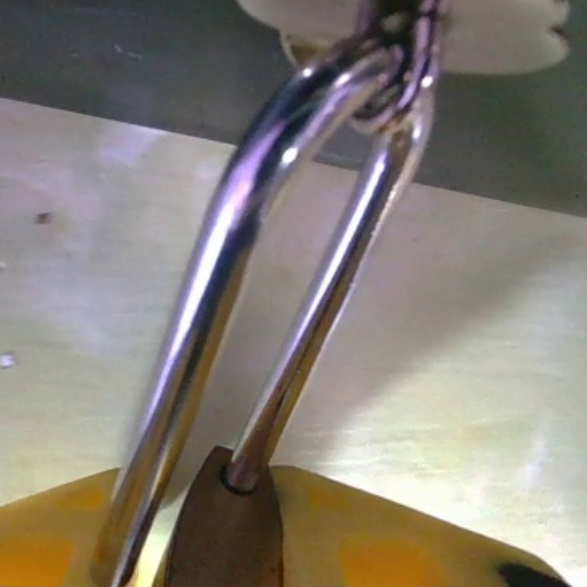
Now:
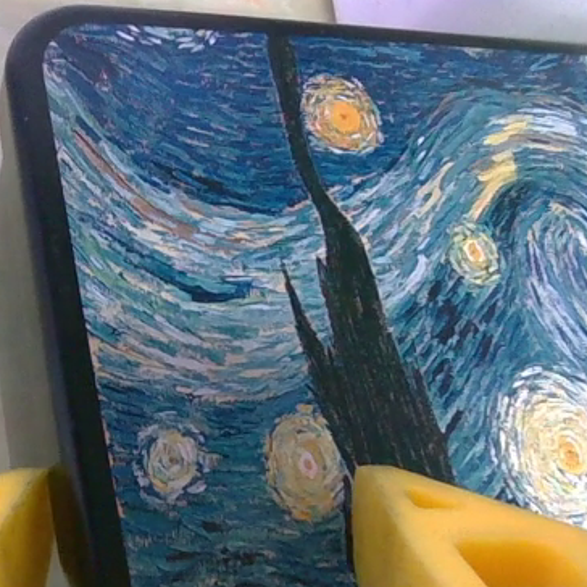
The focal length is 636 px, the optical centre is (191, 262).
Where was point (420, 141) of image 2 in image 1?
out of view
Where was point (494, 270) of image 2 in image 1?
out of view
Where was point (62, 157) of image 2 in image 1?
out of view
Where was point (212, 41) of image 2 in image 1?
out of view
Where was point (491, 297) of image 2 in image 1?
out of view
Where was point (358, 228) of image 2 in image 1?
out of view
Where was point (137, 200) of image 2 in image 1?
out of view
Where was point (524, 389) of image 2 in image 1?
out of view
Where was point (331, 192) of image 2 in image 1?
out of view
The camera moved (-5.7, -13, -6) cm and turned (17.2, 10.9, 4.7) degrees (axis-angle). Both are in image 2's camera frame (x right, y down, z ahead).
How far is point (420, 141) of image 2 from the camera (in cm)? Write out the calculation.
Same point in image 1: out of view, so can't triangulate
Depth: about 12.3 cm
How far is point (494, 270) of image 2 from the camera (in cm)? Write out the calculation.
Same point in image 1: out of view, so can't triangulate
Depth: about 12.0 cm
